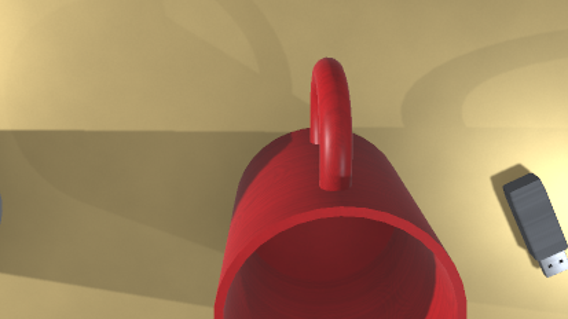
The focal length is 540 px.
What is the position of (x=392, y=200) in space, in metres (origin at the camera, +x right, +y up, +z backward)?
(0.034, -0.013, -0.170)

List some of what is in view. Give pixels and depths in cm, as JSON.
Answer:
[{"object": "mug", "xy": [333, 268], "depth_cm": 25.9}, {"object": "USB stick", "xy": [538, 223], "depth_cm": 24.6}]

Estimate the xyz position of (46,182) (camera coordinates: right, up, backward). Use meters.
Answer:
(-0.109, -0.010, -0.248)

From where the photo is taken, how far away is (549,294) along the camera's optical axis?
26.9 cm

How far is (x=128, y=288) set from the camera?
0.870 ft

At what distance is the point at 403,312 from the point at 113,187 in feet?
0.455

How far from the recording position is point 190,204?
0.252 m

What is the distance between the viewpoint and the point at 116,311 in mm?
269

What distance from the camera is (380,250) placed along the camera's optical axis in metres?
0.256

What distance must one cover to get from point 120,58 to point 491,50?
0.158 metres

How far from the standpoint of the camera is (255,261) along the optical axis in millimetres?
246

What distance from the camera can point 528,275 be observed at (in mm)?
265

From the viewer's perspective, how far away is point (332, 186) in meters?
0.166
